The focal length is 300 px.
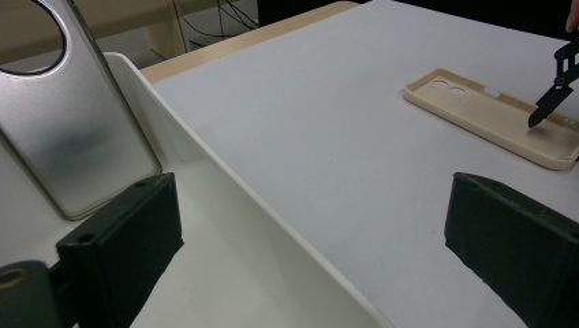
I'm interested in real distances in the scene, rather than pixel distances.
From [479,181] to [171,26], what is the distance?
181.7 centimetres

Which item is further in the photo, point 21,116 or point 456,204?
point 21,116

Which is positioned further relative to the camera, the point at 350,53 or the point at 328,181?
the point at 350,53

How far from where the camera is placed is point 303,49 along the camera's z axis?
0.45m

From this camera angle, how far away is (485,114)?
1.061 ft

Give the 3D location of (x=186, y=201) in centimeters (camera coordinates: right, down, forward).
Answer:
(-8.3, 3.0, 24.0)

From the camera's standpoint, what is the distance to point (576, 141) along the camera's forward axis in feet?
0.94

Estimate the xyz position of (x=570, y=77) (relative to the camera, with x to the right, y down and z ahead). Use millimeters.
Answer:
(243, -76, 255)

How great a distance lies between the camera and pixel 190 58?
0.48m

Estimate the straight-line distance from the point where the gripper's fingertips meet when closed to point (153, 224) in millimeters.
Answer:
58

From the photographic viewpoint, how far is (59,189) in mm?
216

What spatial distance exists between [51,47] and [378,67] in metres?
1.54

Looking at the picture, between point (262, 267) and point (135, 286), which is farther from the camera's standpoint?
point (262, 267)

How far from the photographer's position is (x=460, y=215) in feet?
0.28

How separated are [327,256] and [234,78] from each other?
272 mm

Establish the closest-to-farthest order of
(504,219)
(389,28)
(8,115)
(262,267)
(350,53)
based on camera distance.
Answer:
(504,219) → (262,267) → (8,115) → (350,53) → (389,28)

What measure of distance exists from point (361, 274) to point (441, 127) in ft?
0.63

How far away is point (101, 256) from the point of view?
0.06 m

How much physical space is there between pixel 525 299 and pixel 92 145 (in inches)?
10.21

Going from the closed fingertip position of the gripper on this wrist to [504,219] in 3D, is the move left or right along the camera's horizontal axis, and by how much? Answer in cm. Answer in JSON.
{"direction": "right", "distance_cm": 4.2}

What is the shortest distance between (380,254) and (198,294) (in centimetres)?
12.5

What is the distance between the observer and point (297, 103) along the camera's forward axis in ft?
1.14

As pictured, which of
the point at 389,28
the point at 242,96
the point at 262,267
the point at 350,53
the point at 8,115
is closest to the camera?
the point at 262,267

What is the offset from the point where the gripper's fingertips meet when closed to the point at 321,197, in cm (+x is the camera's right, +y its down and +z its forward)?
(1.7, 2.0, 13.3)

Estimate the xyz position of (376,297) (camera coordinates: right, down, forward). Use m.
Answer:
(0.055, 0.084, 0.187)

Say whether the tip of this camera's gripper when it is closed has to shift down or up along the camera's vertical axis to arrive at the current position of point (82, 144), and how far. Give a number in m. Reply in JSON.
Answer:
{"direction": "up", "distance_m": 0.022}

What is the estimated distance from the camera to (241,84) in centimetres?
38.0
